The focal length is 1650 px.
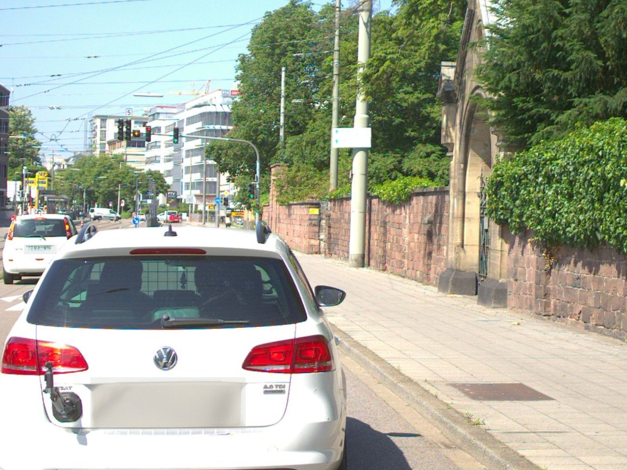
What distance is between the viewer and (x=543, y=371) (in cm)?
1451

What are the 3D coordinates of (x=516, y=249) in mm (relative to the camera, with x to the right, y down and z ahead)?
(3098, 218, 25119)

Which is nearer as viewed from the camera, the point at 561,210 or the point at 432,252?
the point at 561,210

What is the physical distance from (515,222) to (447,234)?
743 centimetres

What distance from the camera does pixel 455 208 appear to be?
30.1m

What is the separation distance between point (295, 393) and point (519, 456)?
2996 millimetres

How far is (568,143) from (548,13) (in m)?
2.01

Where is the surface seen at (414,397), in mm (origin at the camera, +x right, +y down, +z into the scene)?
(815, 1301, 13259)

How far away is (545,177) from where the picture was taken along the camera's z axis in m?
21.9

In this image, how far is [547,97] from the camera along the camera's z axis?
23732 mm

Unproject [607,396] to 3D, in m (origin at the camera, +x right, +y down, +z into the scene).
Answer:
(2.26, 1.23, 12.64)

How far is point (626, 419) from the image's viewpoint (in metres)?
11.2

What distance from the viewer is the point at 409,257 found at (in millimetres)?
36724

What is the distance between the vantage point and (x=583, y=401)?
40.2 feet

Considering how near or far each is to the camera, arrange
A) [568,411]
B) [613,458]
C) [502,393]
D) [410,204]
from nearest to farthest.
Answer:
[613,458], [568,411], [502,393], [410,204]

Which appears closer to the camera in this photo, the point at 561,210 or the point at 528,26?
the point at 561,210

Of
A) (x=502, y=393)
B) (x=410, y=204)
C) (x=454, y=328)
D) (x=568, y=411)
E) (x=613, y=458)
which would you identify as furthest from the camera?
(x=410, y=204)

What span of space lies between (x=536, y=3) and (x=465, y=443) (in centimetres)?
1224

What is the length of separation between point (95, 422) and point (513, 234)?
1832 centimetres

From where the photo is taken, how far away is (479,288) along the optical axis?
26.8m

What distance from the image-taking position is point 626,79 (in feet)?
74.0

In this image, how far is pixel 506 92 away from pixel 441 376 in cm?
1094

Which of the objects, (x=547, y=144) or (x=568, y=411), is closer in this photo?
(x=568, y=411)
